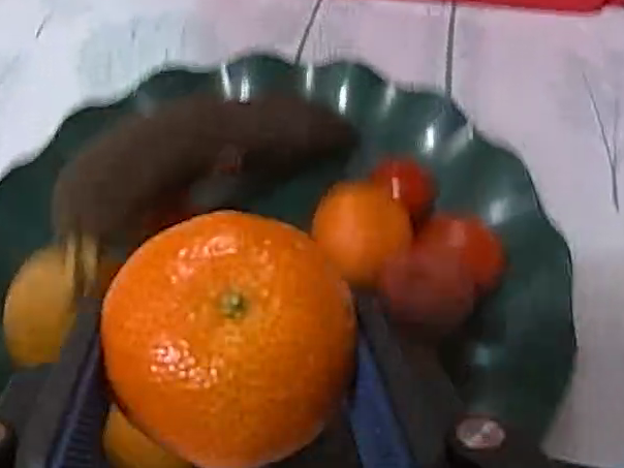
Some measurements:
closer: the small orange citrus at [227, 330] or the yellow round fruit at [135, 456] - The small orange citrus.
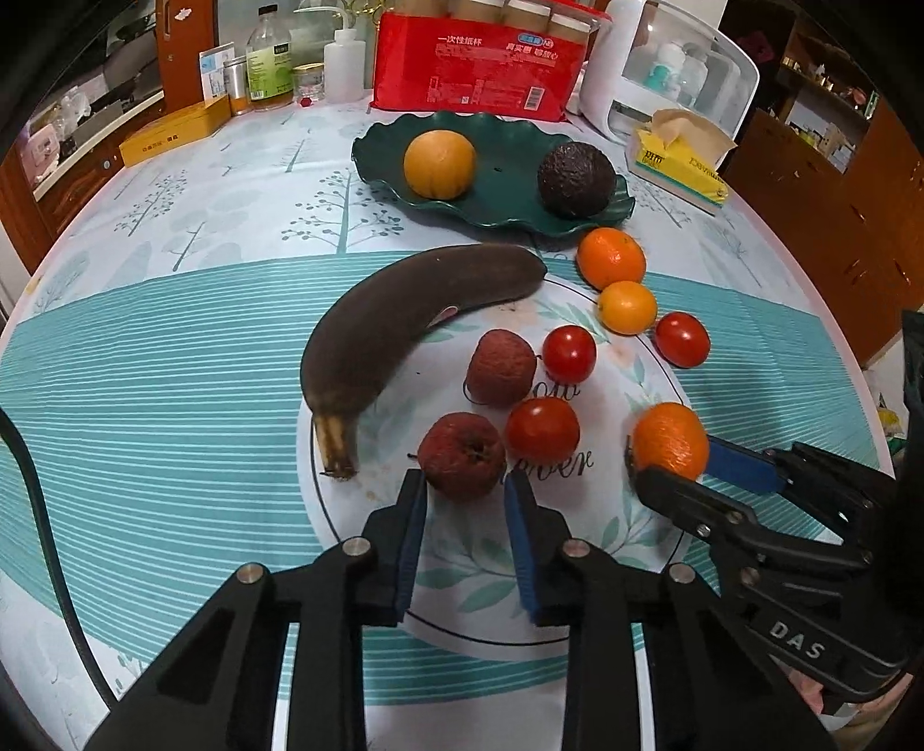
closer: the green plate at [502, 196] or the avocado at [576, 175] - The avocado.
